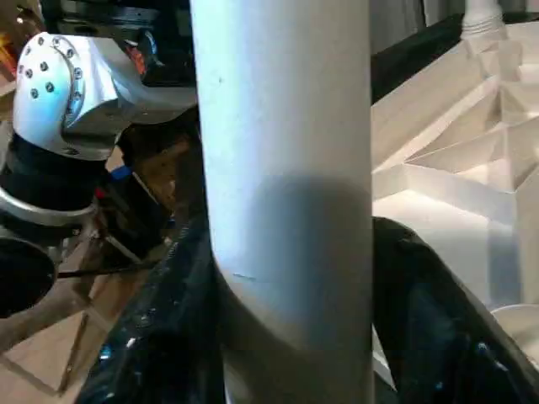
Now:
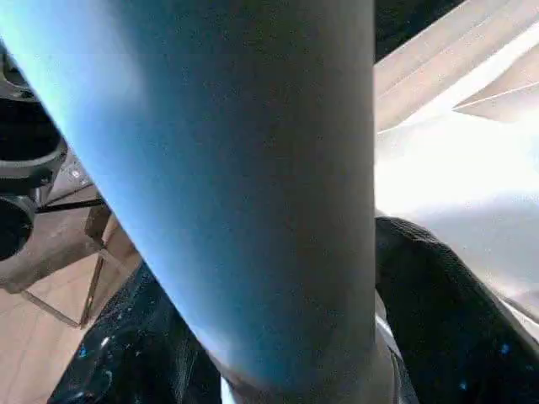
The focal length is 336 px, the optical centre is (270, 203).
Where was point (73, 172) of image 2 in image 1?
hidden
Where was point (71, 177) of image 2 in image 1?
hidden
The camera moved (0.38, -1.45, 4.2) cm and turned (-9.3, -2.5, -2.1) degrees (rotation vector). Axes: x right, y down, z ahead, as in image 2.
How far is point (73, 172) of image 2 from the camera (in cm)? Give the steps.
Match in image 1: hidden, so can't triangulate
Depth by eye ≈ 107.1 cm
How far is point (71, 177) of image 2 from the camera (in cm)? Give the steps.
Match in image 1: hidden, so can't triangulate
Depth by eye ≈ 108.0 cm
